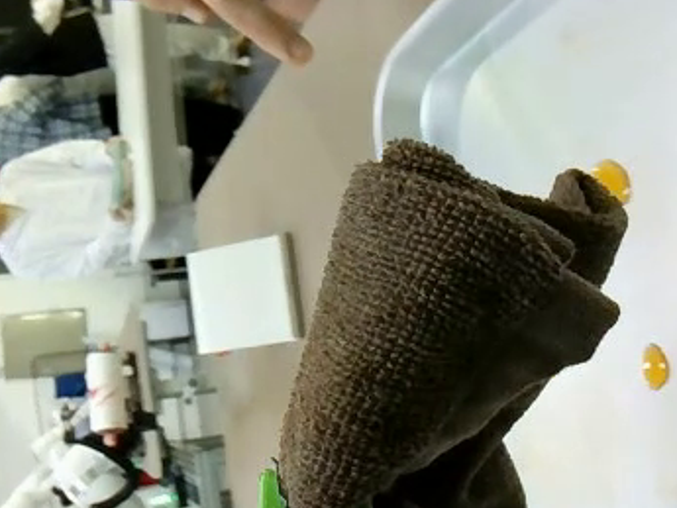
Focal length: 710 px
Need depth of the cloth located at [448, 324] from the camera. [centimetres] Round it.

roughly 11 centimetres

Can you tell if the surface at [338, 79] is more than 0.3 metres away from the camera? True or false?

true

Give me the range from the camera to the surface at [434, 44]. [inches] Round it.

roughly 15 inches

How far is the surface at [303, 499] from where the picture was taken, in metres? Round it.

roughly 0.11 metres

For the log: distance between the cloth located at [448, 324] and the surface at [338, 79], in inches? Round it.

roughly 19 inches

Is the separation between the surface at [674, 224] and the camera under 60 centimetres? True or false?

true

